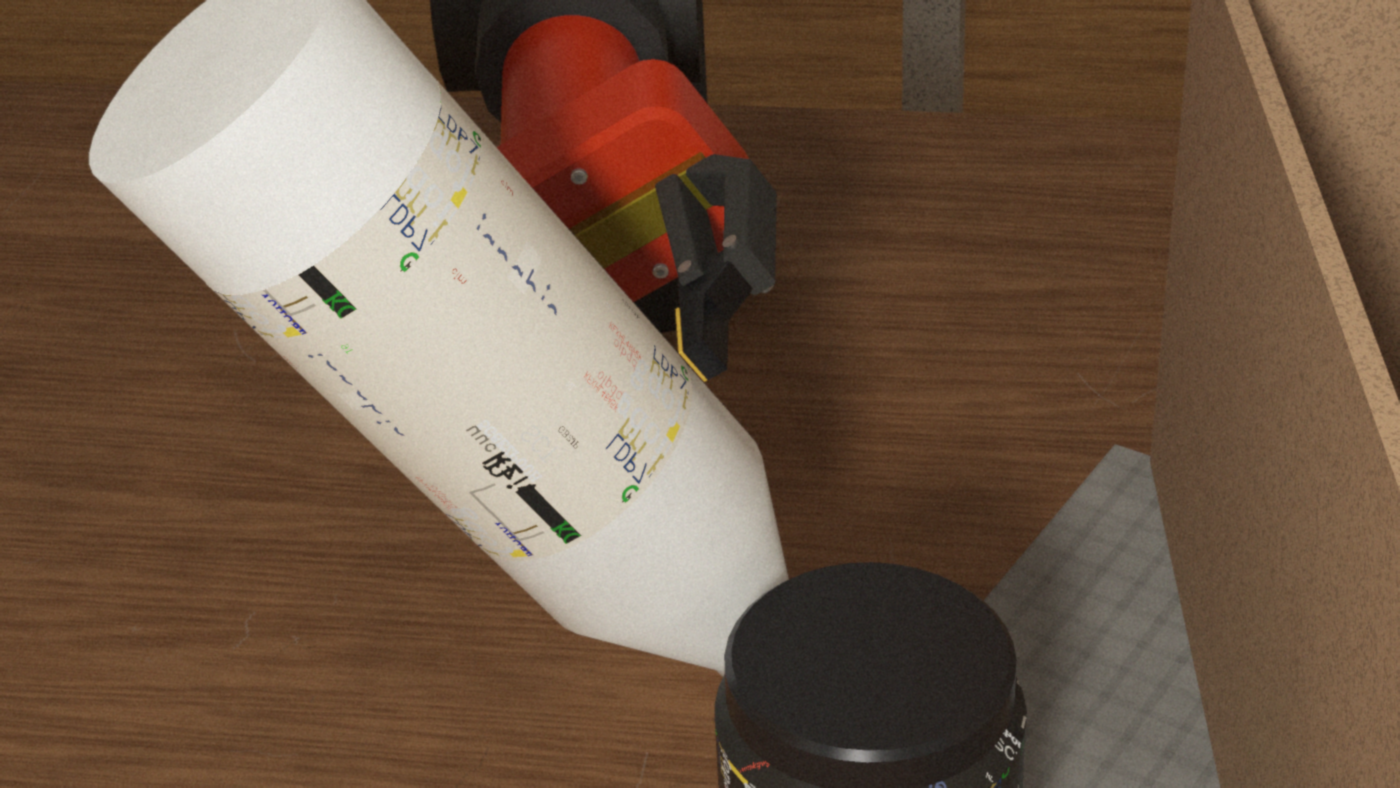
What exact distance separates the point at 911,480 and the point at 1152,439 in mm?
92

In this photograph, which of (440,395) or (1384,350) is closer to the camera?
(440,395)

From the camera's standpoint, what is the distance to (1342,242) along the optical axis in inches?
31.31

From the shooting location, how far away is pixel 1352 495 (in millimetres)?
539

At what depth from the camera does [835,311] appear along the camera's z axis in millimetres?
957

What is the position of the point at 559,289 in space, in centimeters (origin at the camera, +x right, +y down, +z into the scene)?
(-3.5, -2.6, 56.8)

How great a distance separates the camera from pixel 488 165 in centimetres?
55.7

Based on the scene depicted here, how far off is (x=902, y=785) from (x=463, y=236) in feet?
0.57

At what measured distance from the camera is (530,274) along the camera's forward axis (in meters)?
0.56

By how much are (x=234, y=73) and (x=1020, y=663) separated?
372 millimetres

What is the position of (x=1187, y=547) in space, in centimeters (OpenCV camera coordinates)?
(16.8, 5.3, 78.0)

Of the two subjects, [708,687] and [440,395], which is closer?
[440,395]

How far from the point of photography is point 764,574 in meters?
0.63

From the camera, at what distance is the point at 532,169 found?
680mm

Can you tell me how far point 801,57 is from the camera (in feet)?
9.09

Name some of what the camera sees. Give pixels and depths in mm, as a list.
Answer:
- bottle (446, 316): 547 mm

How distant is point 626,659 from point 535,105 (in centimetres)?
19.8

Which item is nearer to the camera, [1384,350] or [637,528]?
[637,528]
